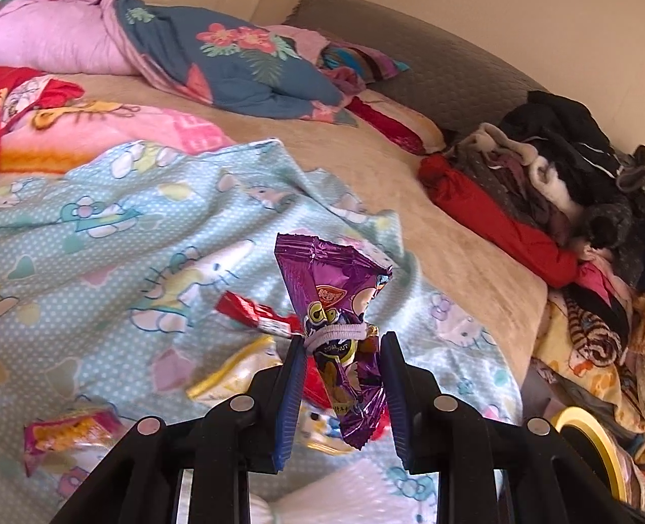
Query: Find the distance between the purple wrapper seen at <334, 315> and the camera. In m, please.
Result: 0.115 m
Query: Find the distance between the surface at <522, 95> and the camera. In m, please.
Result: 1.048 m
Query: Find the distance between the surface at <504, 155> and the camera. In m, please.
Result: 0.748 m
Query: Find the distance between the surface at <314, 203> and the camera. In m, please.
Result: 0.399 m
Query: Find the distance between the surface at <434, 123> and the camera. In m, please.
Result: 1.290 m
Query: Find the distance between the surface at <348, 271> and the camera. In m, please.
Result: 0.123 m
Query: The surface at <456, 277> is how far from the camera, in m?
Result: 0.488 m
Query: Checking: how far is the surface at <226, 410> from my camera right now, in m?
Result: 0.072 m
